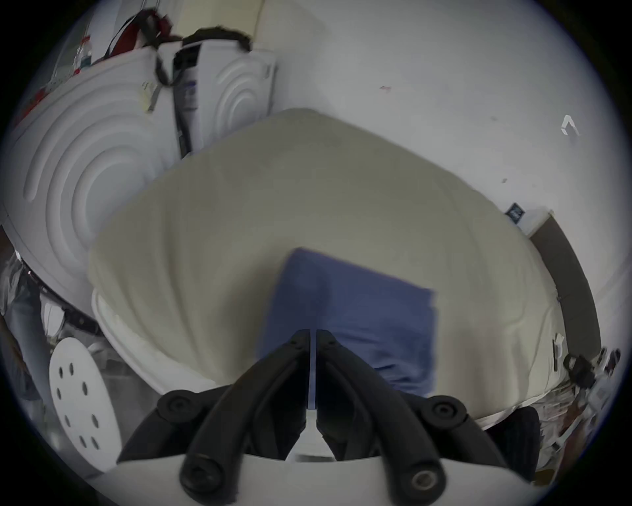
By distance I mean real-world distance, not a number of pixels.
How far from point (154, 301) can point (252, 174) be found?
329 mm

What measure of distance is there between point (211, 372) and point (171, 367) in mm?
60

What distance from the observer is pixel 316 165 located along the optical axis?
1.535ft

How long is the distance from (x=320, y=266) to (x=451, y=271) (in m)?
0.330

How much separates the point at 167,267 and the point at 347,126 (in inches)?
36.54

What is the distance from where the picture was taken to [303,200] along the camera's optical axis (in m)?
0.377

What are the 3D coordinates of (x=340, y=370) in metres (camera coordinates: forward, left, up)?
(0.069, -0.010, -0.049)

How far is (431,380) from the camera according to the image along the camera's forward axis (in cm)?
21.4

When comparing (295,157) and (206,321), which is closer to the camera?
(206,321)

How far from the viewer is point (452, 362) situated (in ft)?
0.796

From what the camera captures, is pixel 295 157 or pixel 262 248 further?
pixel 295 157

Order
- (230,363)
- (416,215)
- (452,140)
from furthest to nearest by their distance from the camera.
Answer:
(452,140) → (416,215) → (230,363)

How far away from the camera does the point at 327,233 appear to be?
1.121 ft

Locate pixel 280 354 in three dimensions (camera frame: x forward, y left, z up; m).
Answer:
(0.079, 0.017, -0.047)

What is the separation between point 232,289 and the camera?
241mm

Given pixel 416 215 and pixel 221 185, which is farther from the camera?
pixel 416 215

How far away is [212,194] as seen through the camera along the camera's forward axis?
32.8 centimetres

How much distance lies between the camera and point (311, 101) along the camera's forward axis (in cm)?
86.4

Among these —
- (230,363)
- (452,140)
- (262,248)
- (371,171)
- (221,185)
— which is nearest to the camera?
(230,363)

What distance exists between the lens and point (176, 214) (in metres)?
0.280

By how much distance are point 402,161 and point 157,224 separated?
0.828m

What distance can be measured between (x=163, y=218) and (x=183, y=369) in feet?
0.859

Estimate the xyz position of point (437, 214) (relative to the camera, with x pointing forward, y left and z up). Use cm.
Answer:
(48.1, -36.5, 11.9)
